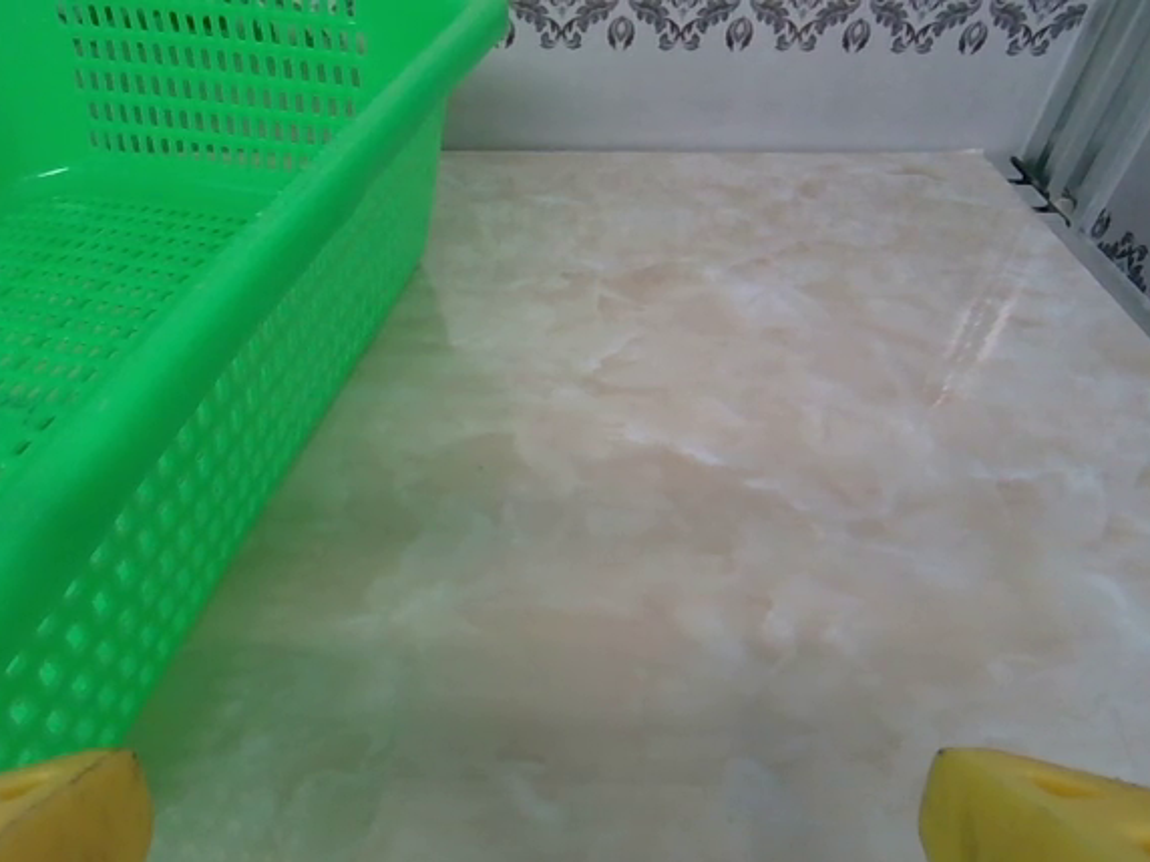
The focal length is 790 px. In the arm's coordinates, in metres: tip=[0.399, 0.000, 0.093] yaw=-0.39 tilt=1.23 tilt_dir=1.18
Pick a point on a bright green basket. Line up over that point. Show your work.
Bright green basket: pixel (159, 201)
Spot straight below the gripper: below the picture
Offset right in the picture ≈ -0.161 m
Offset up in the picture ≈ 0.289 m
Picture right, in the arm's axes = (cos(yaw), sin(yaw)) = (cos(-0.39), sin(-0.39)) = (0.925, -0.380)
Picture up, in the arm's axes = (-sin(yaw), cos(yaw)) = (0.380, 0.925)
Move = offset right * picture right + offset up * picture up = -0.161 * (0.925, -0.380) + 0.289 * (0.380, 0.925) = (-0.039, 0.329) m
Goal = tip + move = (0.399, 0.000) + (-0.039, 0.329) = (0.360, 0.329) m
Distance to move = sqrt((-0.039)^2 + 0.329^2) = 0.331 m
Already lined up (within 0.02 m)? 0.331 >= 0.02, so no
